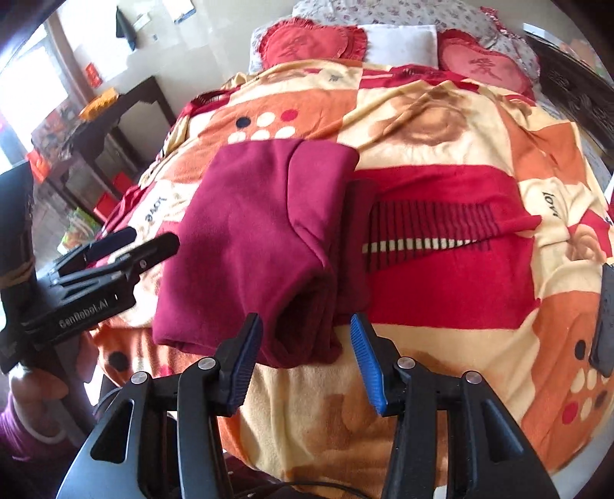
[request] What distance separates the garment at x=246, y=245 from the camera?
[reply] about 197 millimetres
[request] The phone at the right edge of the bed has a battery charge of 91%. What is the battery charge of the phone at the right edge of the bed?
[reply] The phone's battery charge is 91%.
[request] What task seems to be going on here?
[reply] Folding a piece of clothing on a bed
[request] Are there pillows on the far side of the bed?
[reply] Yes, there are.
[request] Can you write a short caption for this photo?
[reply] A folded maroon cloth lies on a colorful patterned blanket in front of a gripper with blue-tipped fingers.
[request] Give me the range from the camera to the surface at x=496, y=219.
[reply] about 199 millimetres
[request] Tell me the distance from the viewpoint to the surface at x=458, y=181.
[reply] about 236 millimetres
